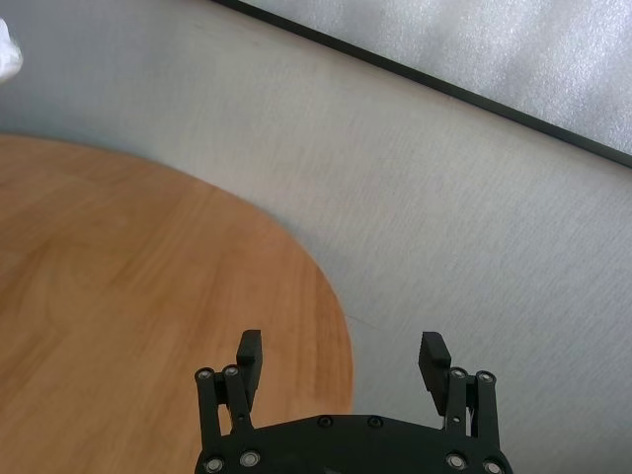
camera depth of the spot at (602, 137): 42.2 cm.
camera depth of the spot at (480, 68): 42.5 cm.
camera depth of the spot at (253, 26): 49.1 cm.
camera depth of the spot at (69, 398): 25.0 cm.
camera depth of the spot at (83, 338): 29.1 cm.
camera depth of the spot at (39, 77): 59.7 cm.
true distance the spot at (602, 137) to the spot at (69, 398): 54.7 cm.
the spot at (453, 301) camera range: 56.7 cm.
